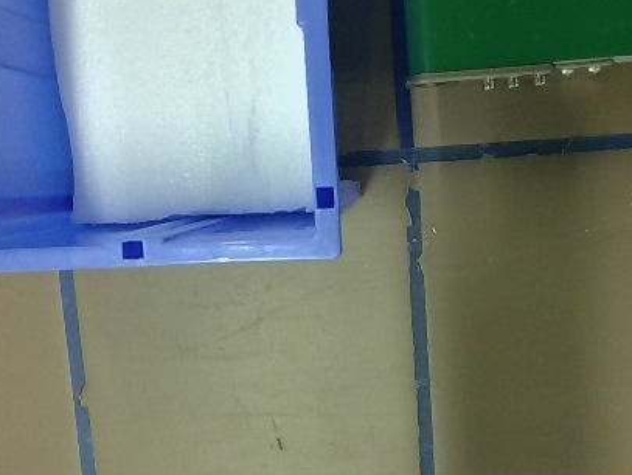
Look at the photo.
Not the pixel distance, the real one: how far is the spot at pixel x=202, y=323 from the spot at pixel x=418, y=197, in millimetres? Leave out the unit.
172
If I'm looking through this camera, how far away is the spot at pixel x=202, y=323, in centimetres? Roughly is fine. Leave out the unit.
51
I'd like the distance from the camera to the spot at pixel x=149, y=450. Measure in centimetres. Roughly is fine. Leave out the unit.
52
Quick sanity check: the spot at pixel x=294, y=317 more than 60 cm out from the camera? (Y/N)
N.
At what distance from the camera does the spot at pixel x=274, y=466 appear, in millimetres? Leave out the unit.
508
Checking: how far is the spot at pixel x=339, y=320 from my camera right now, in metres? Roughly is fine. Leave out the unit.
0.49
